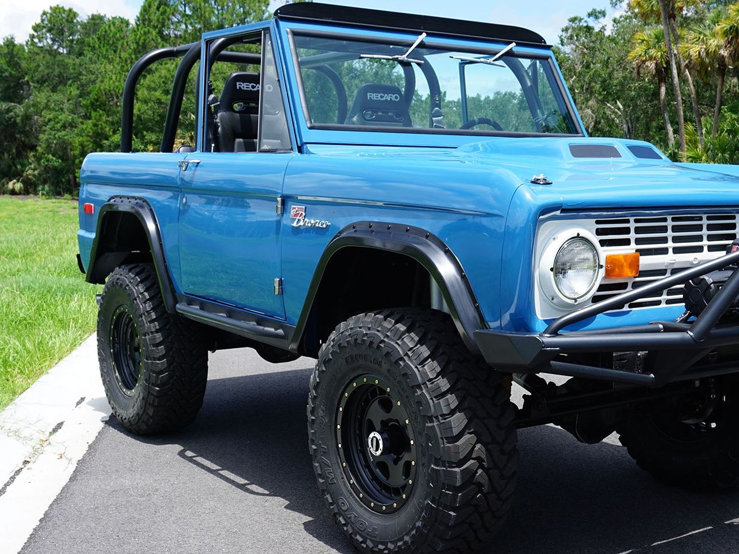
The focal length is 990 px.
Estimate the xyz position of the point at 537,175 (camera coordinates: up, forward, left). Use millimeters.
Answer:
(343, 3321, -567)

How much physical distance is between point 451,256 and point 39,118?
263 ft

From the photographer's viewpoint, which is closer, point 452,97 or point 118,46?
point 452,97

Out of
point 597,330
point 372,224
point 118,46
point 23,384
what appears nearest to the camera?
point 597,330

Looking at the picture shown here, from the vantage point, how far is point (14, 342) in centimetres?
814

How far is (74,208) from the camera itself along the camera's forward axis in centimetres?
4918

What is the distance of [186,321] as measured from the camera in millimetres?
5550

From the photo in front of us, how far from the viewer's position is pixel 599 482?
485cm

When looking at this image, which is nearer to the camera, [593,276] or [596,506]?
[593,276]

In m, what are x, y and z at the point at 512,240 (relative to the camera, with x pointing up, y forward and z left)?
(0.12, 3.19, -0.47)

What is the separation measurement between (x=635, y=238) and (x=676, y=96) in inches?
1345

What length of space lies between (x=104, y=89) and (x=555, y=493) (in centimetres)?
5757

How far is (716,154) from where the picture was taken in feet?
94.8

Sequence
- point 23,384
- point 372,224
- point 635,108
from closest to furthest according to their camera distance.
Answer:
point 372,224
point 23,384
point 635,108

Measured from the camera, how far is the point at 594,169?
376cm

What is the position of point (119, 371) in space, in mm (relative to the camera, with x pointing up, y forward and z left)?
(-574, 6101, 1506)

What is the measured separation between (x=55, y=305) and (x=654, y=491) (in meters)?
7.71

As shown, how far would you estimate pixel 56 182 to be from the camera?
74.6 meters

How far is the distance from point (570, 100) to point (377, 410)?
2.57 m

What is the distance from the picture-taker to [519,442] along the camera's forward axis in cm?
566

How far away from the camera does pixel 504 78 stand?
5531 millimetres

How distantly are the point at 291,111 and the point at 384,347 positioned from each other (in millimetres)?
1646

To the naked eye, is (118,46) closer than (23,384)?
No
